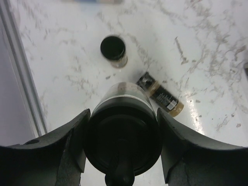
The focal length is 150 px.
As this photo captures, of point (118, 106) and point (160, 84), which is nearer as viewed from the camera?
point (118, 106)

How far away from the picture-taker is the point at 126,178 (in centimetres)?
7.7

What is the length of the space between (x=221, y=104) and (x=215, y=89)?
3.4cm

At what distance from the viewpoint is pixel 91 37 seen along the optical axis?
34.7 centimetres

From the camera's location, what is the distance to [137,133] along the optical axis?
107 millimetres

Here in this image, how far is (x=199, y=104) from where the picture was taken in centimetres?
33.7

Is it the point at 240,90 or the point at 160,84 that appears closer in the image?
the point at 160,84

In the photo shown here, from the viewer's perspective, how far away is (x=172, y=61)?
33.9 centimetres

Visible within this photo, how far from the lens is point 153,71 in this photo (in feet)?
1.120

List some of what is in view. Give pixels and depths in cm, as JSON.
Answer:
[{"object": "slim dark-capped spice bottle", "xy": [113, 51], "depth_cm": 24.1}, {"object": "wide black-lidded jar", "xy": [123, 128], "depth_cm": 10.6}]

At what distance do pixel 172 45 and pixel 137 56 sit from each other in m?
0.080

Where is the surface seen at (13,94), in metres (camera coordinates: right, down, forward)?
(-0.283, 0.003, 0.377)

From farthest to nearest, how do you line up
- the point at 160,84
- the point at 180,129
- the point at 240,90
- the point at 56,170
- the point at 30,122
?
the point at 30,122 > the point at 240,90 > the point at 160,84 > the point at 180,129 > the point at 56,170

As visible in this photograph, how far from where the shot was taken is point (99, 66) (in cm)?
34.7

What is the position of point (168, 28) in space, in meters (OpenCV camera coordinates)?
(0.096, -0.146, 0.339)

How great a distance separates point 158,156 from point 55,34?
35.5cm

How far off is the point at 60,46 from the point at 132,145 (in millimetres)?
324

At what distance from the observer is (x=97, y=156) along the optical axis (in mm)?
112
